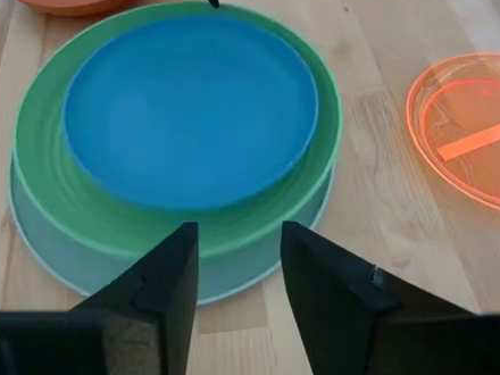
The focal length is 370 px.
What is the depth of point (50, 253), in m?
0.26
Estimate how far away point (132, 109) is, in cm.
30.1
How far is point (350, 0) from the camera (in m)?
0.39
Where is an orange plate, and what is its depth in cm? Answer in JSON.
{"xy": [485, 111], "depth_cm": 31.0}
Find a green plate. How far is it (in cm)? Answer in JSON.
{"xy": [118, 227], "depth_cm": 24.7}
